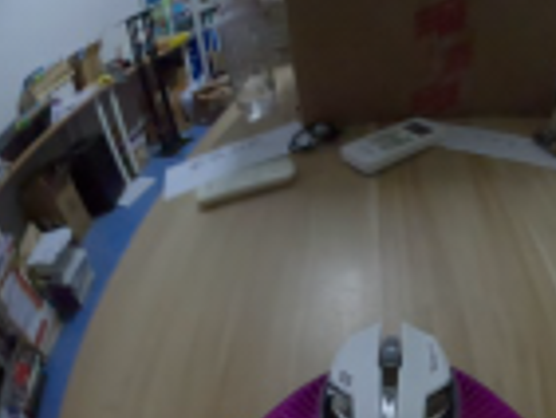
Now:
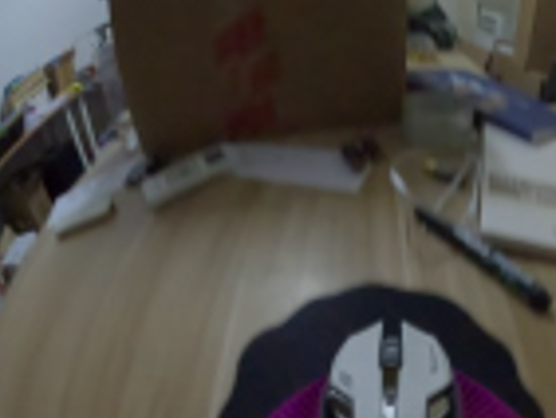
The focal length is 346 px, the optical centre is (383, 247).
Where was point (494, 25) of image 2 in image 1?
hidden
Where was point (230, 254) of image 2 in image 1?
[506, 216]
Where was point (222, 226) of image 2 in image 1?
[476, 193]
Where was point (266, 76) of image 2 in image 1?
[457, 60]
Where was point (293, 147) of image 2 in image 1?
[483, 129]
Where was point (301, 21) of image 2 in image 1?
[495, 17]
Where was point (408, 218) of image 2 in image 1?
out of view
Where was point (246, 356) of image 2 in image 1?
out of view
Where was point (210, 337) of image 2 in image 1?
[541, 286]
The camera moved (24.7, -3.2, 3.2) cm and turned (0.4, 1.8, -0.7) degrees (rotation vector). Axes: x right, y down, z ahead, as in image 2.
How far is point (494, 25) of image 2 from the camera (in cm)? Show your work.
Match in image 1: hidden, so can't triangulate
Depth ~ 259.2 cm
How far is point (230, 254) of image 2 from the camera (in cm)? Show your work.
Match in image 1: (506, 216)
Lens distortion: too large to triangulate
Depth ~ 29.1 cm
